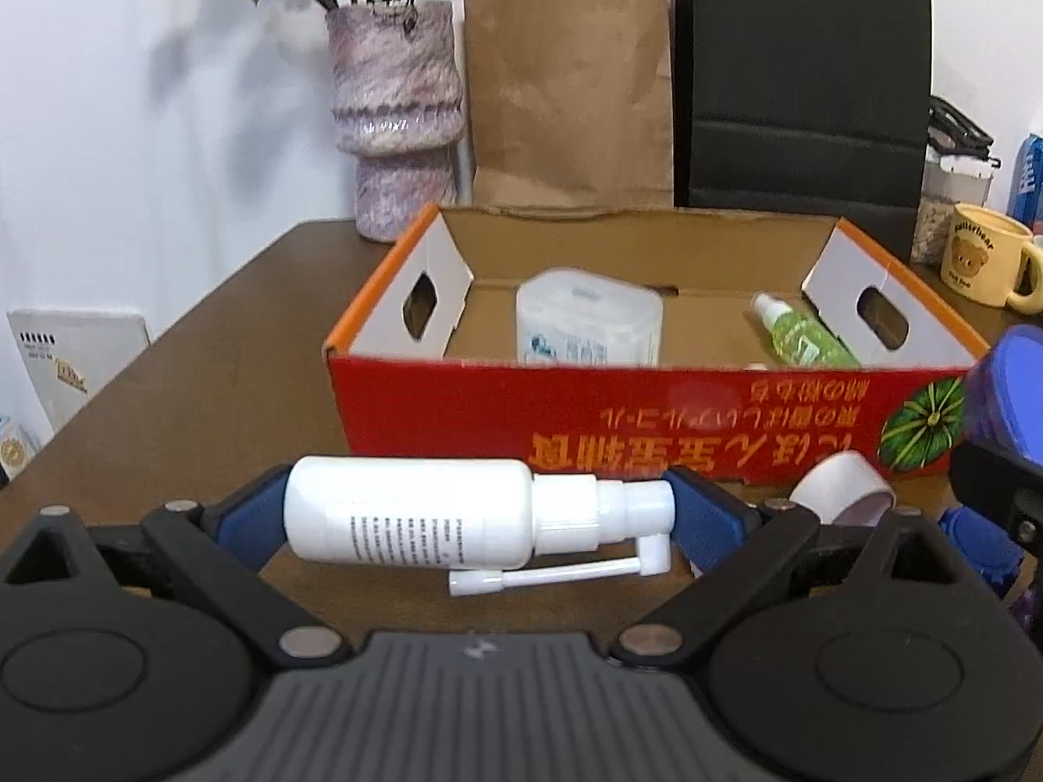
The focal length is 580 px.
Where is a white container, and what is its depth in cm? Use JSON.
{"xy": [575, 317], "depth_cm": 24.7}
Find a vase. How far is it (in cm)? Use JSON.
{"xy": [398, 115], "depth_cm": 51.7}
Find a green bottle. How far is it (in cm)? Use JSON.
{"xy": [801, 341], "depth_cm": 32.6}
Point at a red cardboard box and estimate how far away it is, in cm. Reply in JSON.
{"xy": [428, 376], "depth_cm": 24.3}
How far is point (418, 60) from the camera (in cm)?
49.9
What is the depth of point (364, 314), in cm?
28.8
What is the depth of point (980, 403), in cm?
11.4
